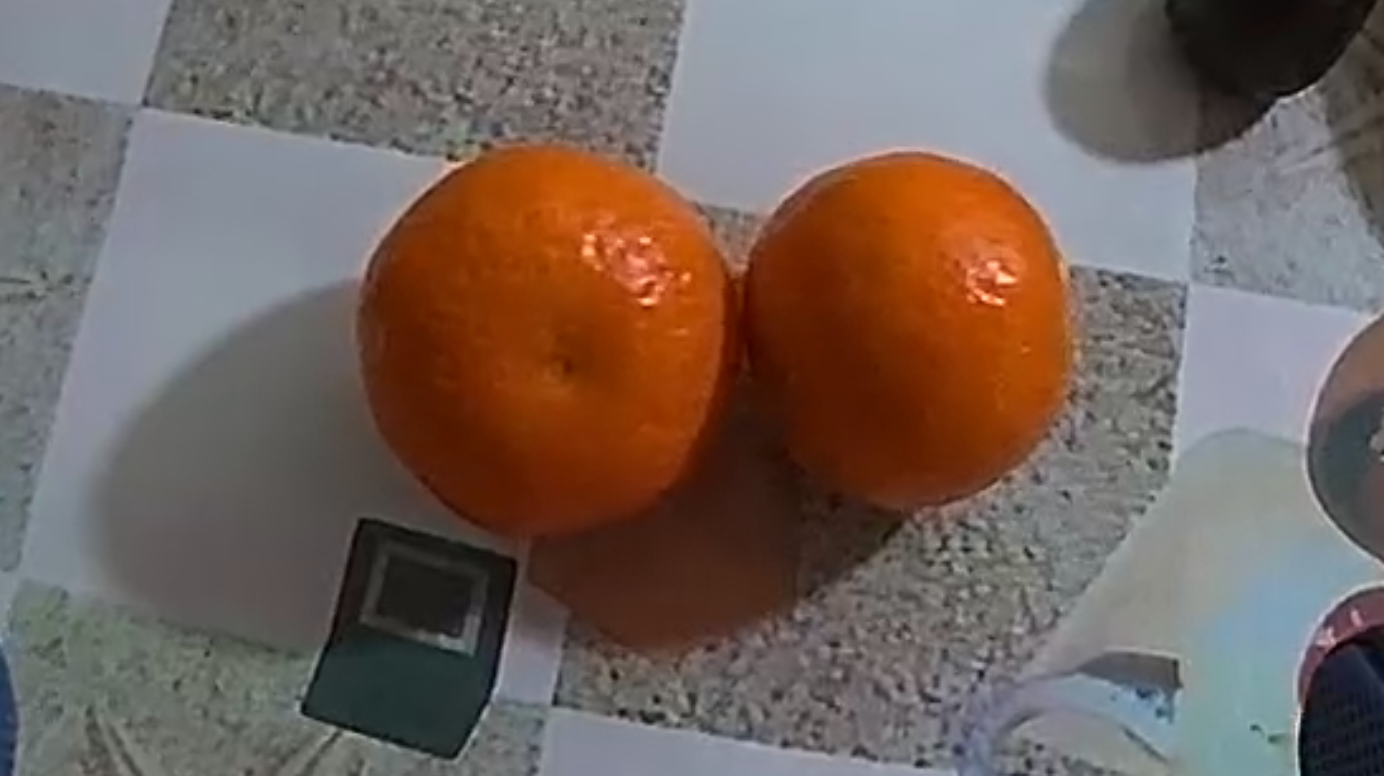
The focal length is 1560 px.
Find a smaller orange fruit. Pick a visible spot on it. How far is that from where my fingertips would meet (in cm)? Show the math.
Where the fingertips would meet: at (641, 571), depth ~ 13.1 cm
Smaller orange fruit: at (904, 286), depth ~ 15.0 cm
Ahead = object depth - fingertip depth = 15.0 - 13.1 = 1.9 cm
Right of the fingertips ~ 2.6 cm
Down from the fingertips ~ -2.3 cm
Total distance = sqrt(ahead**2 + right**2 + down**2) = sqrt(1.9**2 + 2.6**2 + (-2.3)**2) = 4.0 cm
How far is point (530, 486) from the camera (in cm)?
15.2
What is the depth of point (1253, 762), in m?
0.161
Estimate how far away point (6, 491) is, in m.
0.178
